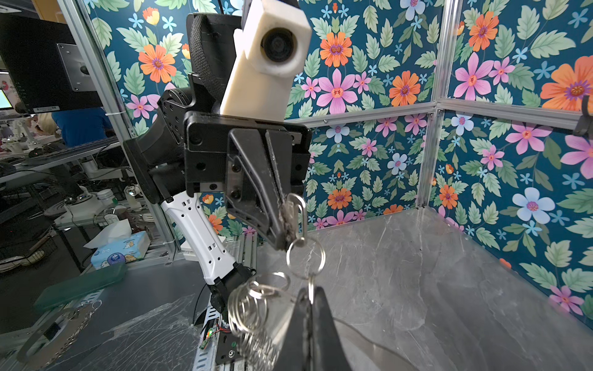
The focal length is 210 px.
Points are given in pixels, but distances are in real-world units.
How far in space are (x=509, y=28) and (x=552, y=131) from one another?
269 millimetres

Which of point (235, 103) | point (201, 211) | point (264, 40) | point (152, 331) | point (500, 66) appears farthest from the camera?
point (500, 66)

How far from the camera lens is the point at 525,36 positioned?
1.641 feet

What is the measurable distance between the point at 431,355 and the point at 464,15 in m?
0.874

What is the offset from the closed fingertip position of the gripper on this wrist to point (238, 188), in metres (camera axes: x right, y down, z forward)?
(-0.055, -0.043, 0.066)

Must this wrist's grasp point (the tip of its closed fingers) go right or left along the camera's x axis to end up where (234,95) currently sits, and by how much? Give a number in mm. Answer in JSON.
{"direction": "left", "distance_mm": 54}

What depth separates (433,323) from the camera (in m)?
0.483

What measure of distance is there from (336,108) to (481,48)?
0.442 meters

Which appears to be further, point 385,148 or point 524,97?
point 385,148

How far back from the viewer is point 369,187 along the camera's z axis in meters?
0.873

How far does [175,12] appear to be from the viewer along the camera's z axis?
1.757 feet

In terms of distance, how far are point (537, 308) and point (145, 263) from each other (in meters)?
1.127

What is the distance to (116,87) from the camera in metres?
0.561

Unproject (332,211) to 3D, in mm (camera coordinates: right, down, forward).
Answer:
(94, 128, 878)

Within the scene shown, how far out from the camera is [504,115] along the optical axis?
552 millimetres

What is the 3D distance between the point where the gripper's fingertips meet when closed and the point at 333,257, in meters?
0.620

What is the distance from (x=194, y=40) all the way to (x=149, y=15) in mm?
532

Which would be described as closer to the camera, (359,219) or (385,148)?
(385,148)

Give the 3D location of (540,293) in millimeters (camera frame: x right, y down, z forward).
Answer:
(577, 273, 523)

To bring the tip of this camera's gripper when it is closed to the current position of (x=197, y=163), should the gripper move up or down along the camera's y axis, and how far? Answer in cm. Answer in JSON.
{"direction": "up", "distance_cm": 6.1}

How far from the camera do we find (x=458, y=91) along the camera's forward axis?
0.701 m

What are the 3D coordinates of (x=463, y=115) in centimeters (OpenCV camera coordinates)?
(50.8, -19.9, 69.6)

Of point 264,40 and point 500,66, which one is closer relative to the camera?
point 264,40

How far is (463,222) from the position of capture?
2.473 ft

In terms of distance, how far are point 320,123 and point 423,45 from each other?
1.383ft

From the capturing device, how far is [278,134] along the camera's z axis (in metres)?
0.156

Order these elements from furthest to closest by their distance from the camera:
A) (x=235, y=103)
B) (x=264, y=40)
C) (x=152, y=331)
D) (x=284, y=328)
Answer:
1. (x=152, y=331)
2. (x=235, y=103)
3. (x=264, y=40)
4. (x=284, y=328)
